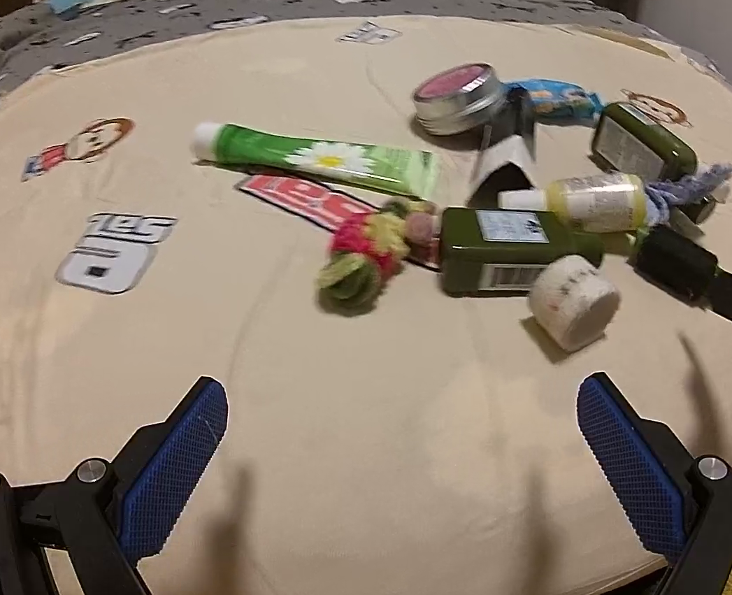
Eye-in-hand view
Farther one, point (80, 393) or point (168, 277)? point (168, 277)
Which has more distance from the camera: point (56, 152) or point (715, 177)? point (56, 152)
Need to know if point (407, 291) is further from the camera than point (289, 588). yep
